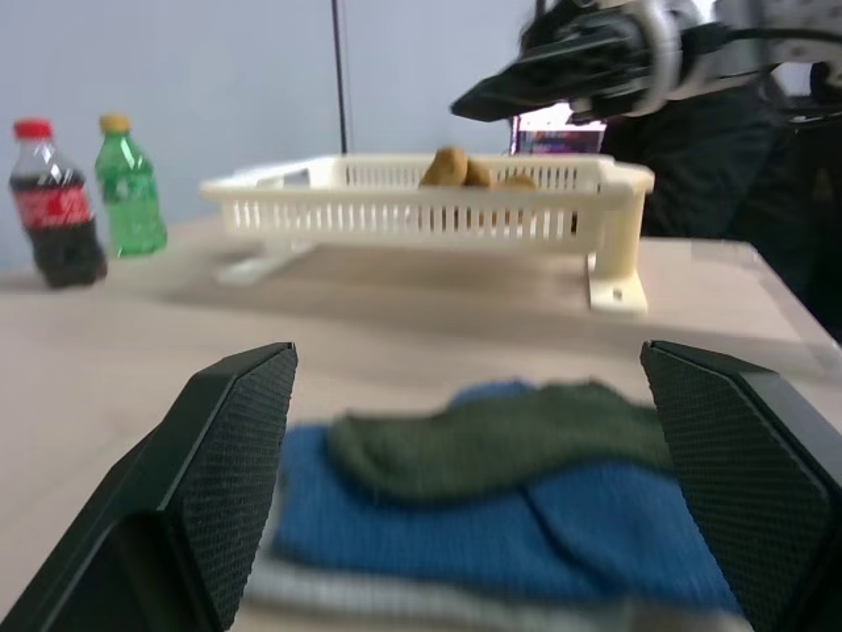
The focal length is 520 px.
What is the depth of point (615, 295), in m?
0.399
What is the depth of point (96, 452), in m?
0.242
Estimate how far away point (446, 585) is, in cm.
16.4
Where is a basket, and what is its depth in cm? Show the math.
Pixel: (363, 200)
Edges: (221, 205), (638, 235)
Size in pixels = √((638 - 221)² + (235 - 205)²) = 418 px
Actual size ≈ 35.3 cm
Distance from the camera = focal length × actual size / size in pixels = 520 × 35.3 / 418 = 43.9 cm
